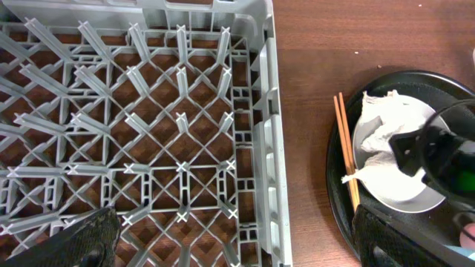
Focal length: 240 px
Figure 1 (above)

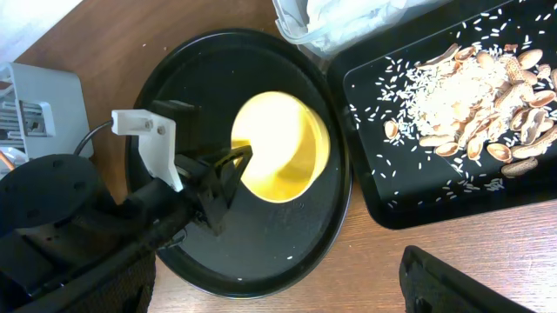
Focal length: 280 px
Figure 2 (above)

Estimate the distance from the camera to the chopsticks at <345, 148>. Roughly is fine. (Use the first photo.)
36 cm
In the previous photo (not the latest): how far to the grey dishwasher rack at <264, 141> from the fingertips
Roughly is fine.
21 cm
